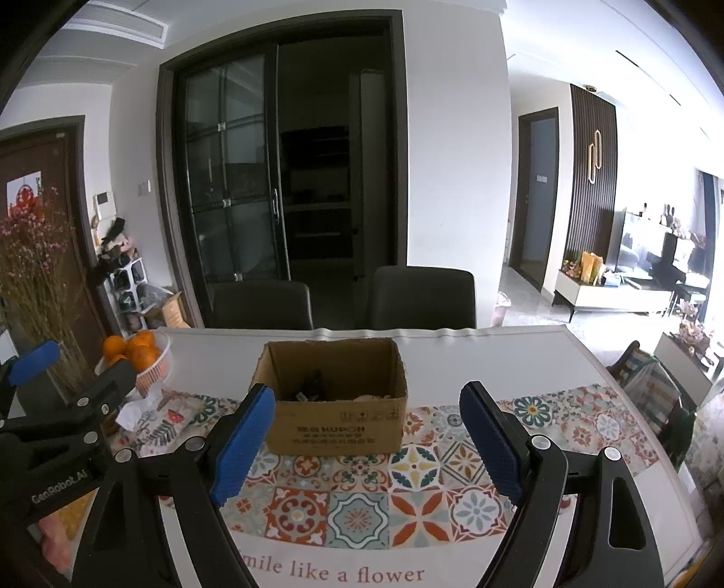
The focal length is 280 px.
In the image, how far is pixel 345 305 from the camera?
8.002 ft

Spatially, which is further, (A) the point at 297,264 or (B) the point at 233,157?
(A) the point at 297,264

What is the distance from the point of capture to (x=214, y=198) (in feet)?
4.93

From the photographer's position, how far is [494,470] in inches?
3.13

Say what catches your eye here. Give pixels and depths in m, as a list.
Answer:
- tiled mat [362,507]: 0.352 m

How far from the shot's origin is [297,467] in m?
0.42

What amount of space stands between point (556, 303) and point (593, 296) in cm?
48.1

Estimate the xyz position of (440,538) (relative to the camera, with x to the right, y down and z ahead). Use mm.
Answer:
(108, 329, 294)

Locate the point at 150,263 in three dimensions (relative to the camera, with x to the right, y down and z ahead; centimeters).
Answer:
(-157.1, -34.7, 157.0)

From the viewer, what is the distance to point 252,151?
136.6 cm

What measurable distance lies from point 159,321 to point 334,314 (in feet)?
4.61

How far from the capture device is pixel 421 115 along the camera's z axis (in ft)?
3.84

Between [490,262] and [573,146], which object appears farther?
[573,146]

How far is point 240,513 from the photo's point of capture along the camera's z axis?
32.4cm

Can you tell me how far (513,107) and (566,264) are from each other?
2.22 m

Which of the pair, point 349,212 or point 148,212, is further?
point 349,212

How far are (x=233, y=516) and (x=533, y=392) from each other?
0.65 m

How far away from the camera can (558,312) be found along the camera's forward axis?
2345 millimetres
